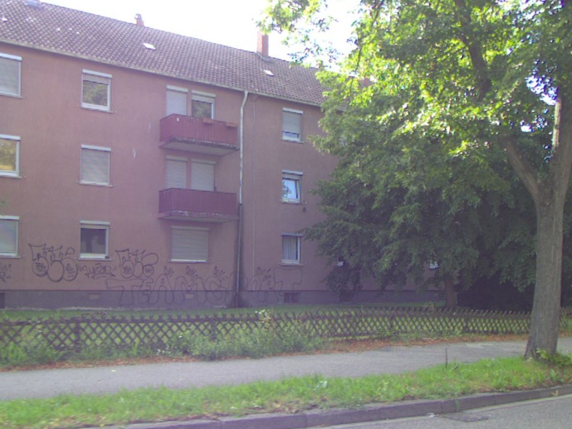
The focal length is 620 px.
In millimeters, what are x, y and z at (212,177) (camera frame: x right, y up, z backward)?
(-3185, 1521, -26353)

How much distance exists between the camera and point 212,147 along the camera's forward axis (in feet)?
85.5

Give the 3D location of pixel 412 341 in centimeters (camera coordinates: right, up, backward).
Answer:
(254, -252, -1314)

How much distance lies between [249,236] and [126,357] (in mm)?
18090

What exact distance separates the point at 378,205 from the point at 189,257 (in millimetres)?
7798

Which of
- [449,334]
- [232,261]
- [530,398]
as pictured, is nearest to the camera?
[530,398]

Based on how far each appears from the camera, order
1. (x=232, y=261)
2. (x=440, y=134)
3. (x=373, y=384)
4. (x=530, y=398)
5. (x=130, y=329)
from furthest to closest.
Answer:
(x=232, y=261) > (x=130, y=329) > (x=440, y=134) > (x=530, y=398) > (x=373, y=384)

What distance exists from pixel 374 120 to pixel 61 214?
575 inches

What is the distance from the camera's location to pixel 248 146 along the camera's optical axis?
1090 inches

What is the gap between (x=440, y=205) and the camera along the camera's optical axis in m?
21.7

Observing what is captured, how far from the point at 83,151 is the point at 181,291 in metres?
6.73

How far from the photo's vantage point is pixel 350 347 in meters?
11.8

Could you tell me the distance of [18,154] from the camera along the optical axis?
20.9 metres

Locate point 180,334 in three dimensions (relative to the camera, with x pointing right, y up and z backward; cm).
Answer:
(-183, -198, -1044)

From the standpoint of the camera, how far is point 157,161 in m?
24.6

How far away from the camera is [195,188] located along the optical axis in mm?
24411

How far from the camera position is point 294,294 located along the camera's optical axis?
29183mm

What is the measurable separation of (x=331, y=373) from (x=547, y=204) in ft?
14.8

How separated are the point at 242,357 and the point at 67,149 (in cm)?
1497

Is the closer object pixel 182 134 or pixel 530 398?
pixel 530 398

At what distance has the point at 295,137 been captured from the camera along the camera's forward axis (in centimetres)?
2953

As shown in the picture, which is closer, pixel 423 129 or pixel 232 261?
pixel 423 129

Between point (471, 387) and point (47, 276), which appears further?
point (47, 276)
